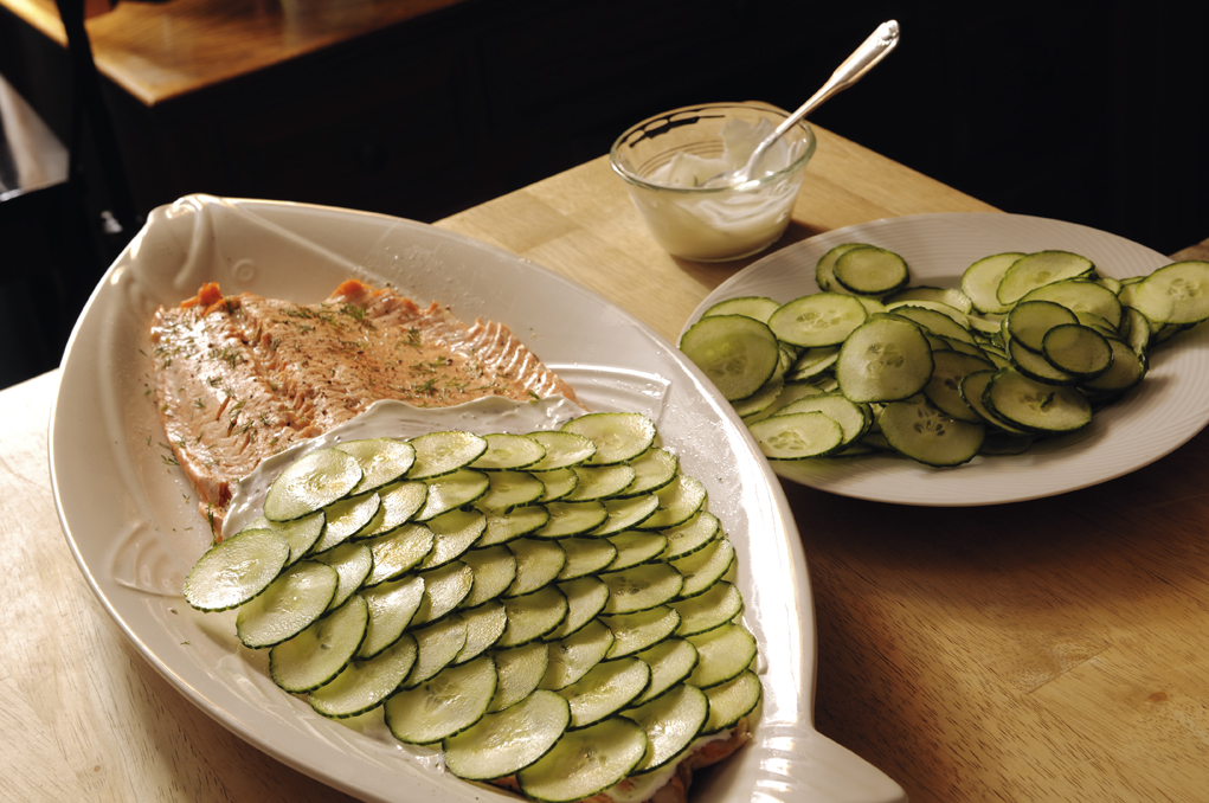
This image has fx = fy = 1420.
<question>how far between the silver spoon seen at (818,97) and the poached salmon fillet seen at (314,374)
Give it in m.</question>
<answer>0.305 m</answer>
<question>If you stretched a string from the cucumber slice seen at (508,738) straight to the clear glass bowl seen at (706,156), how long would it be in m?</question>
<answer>0.428 m</answer>
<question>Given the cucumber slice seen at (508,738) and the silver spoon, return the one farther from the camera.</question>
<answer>The silver spoon</answer>
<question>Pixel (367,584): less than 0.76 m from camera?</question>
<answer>Yes</answer>
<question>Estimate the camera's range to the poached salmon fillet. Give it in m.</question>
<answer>0.638 m</answer>
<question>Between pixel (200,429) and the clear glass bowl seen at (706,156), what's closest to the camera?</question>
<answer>Pixel (200,429)</answer>
